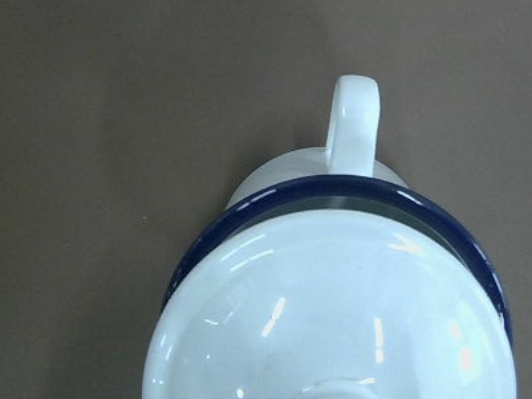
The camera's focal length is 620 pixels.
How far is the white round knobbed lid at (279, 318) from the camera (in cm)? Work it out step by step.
Real span ≈ 9.5 cm
Edge pixels: (161, 318), (500, 318)
Span in the image = 500 - 161 = 339 px
Distance from the camera = focal length * real span / span in the image = 620 * 9.5 / 339 = 17.4 cm
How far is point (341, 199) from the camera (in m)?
0.187
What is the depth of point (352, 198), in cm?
18.8
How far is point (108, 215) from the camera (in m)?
0.289
